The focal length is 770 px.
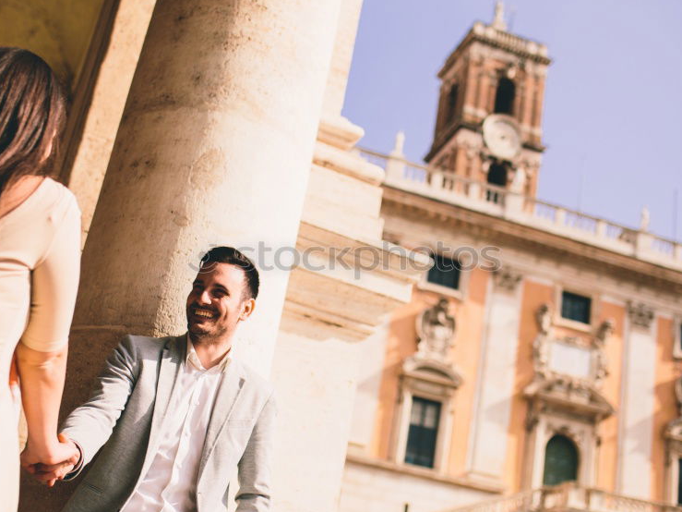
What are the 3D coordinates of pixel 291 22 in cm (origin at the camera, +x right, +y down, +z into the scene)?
(-18, -83, 277)

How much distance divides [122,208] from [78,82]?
2.13 meters

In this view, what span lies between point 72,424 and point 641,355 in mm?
24509

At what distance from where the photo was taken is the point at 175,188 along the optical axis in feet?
7.96

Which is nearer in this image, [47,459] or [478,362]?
[47,459]

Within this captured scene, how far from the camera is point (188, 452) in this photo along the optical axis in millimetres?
2034

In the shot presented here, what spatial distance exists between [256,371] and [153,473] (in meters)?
0.49

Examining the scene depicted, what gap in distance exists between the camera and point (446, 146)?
34.8 metres

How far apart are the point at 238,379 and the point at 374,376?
761 inches

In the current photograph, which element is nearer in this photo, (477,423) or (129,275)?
(129,275)

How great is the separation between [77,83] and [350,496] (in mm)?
16990

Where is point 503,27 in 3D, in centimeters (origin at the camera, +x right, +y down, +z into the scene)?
(761, -1069, 3613)

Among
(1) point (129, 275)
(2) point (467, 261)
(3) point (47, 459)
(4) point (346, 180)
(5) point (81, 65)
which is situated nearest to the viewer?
(3) point (47, 459)

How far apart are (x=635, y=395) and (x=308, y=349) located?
22525 mm

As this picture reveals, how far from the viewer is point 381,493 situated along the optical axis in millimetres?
20006

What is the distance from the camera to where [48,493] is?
2187 mm

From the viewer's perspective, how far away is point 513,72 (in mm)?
34705

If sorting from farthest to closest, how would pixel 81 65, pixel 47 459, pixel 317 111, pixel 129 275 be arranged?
pixel 81 65
pixel 317 111
pixel 129 275
pixel 47 459

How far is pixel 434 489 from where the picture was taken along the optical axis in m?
20.5

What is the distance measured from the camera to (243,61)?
8.58 ft

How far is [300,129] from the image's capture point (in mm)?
2699

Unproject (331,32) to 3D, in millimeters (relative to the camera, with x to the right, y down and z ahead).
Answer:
(-35, -853, 2955)

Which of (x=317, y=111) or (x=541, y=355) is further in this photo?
(x=541, y=355)
